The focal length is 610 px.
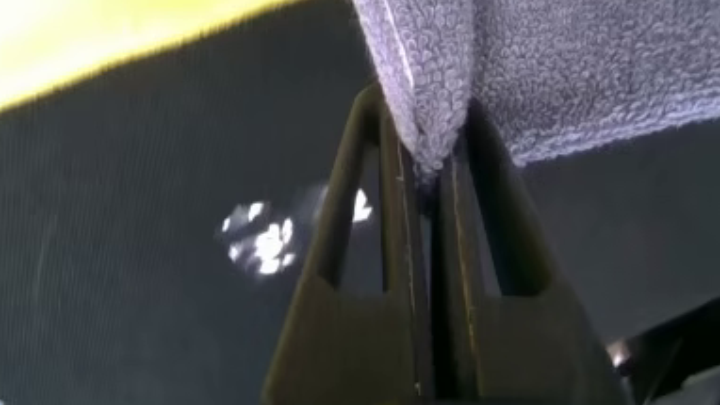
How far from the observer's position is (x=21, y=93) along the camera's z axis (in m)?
0.20

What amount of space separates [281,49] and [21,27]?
8.2 centimetres

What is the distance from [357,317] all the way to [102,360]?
0.22 m

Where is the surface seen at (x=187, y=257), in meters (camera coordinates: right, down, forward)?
(-0.067, 0.021, 0.240)

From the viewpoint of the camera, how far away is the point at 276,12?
7.49 inches

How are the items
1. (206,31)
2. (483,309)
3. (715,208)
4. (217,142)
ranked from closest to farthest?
(483,309), (206,31), (217,142), (715,208)

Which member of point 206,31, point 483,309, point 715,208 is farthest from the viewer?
point 715,208

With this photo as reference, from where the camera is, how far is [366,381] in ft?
0.26

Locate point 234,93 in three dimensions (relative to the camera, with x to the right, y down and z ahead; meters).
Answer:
(-0.043, -0.037, 0.204)

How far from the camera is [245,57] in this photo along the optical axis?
7.78 inches

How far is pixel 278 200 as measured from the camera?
228mm

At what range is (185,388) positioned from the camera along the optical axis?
10.98 inches

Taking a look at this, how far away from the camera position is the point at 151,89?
20.2cm

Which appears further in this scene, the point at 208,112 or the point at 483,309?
the point at 208,112

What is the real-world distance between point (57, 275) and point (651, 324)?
0.25 m

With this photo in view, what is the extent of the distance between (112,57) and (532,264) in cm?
15.6

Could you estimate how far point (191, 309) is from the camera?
0.25 m

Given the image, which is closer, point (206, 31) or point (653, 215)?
point (206, 31)

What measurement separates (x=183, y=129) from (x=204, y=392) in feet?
0.43

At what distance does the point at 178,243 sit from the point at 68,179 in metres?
0.05

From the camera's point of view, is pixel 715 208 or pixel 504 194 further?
pixel 715 208

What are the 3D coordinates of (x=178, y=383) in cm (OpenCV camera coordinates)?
(-8.1, 8.0, 27.6)

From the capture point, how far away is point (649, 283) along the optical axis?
10.04 inches
